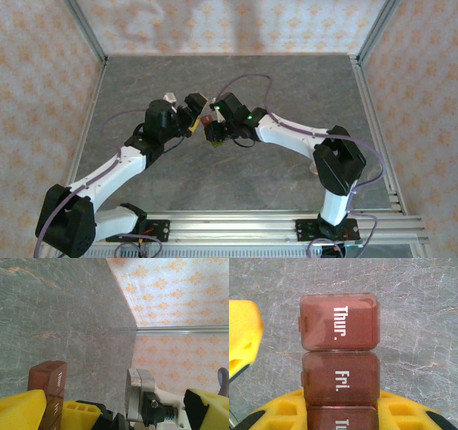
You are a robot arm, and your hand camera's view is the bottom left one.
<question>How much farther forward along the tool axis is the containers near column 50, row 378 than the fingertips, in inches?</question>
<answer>0.8 inches</answer>
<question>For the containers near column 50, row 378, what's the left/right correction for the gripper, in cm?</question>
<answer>Left 5.2 centimeters</answer>
